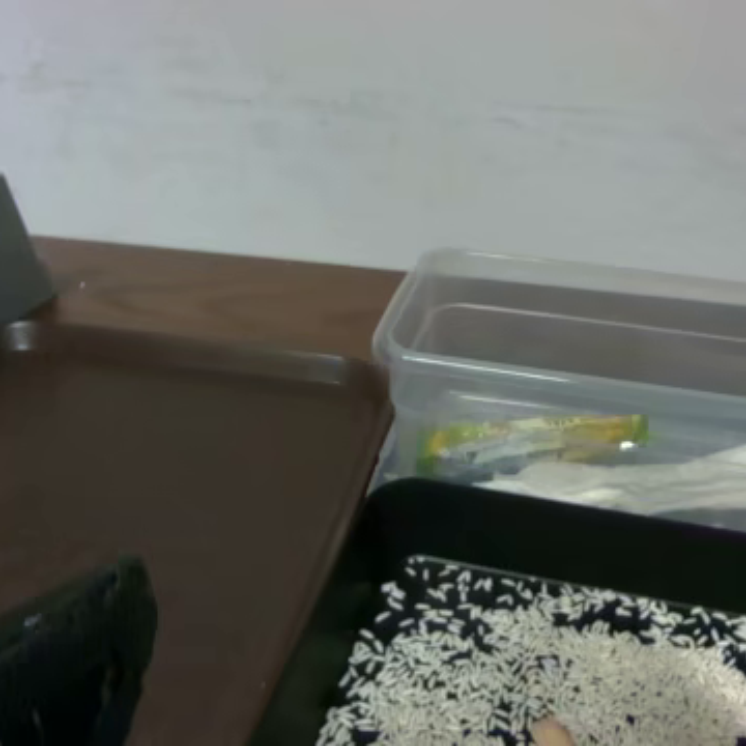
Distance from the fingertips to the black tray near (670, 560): 0.23 m.
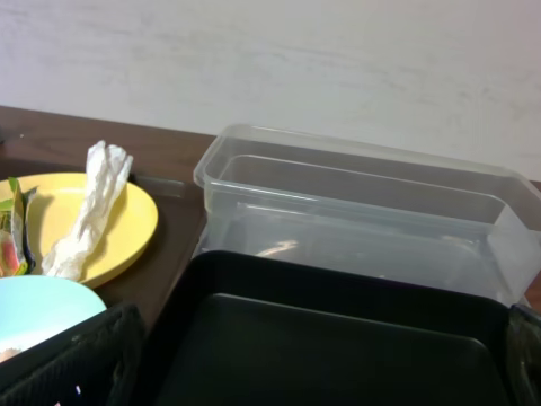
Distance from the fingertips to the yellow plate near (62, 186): 0.40 m.
